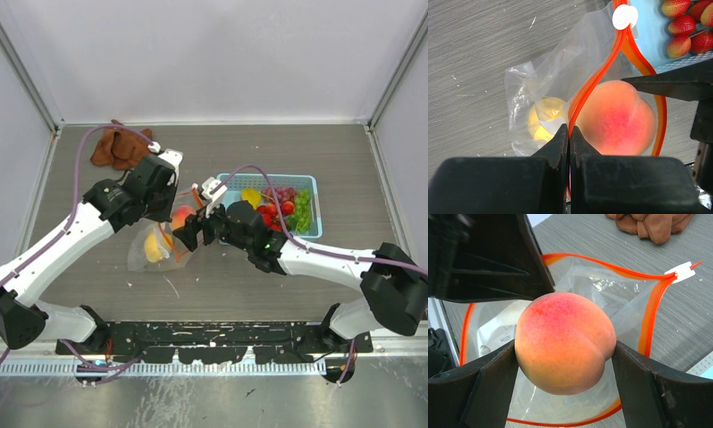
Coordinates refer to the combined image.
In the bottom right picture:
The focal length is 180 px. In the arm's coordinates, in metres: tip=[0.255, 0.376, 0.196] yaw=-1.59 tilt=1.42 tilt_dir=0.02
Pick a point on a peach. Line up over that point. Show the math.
Peach: pixel (564, 341)
Going straight down, the gripper lands at: (565, 344)
Gap right in the picture ≈ 0.009 m
Gap up in the picture ≈ -0.018 m
Picture right, in the arm's axes = (cos(yaw), sin(yaw)) = (cos(-1.59), sin(-1.59)) = (-0.019, -1.000)
Picture up, in the arm's axes = (-sin(yaw), cos(yaw)) = (1.000, -0.019)
Move = gap right × picture right + gap up × picture up = 0.009 × (-0.019, -1.000) + (-0.018) × (1.000, -0.019) = (-0.018, -0.009) m
Goal = tip + move = (0.255, 0.376) + (-0.018, -0.009) = (0.237, 0.367) m
Distance to move = √((-0.018)² + (-0.009)²) = 0.02012 m
Lined up before the move (within 0.02 m)? 0.02012 ≥ 0.02, so no
